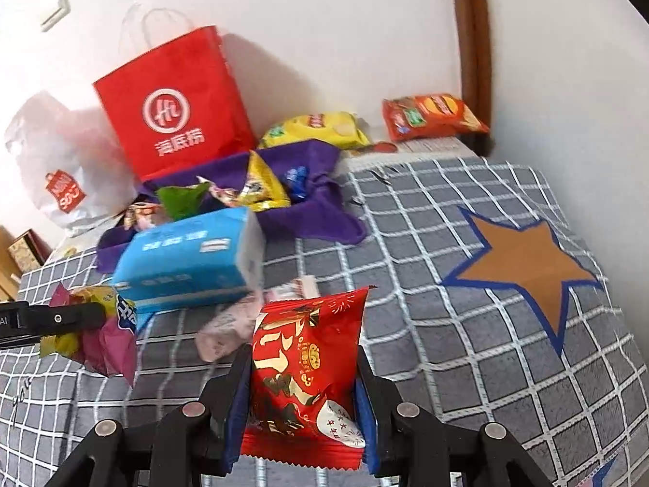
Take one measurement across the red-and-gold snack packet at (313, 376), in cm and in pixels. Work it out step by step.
Real size ≈ 3.6 cm
Edge pixels: (250, 375), (355, 378)
Apparent size = √((355 - 250)² + (378 - 375)²) = 105 px
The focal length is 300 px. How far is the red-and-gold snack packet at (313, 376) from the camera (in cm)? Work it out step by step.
Depth = focal length · real size / apparent size = 300 · 3.6 / 105 = 10.3 cm
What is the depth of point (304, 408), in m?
0.085
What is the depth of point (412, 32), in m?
0.394
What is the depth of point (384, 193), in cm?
35.2
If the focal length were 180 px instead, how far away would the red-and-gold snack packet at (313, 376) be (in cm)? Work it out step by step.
Depth = focal length · real size / apparent size = 180 · 3.6 / 105 = 6.2 cm
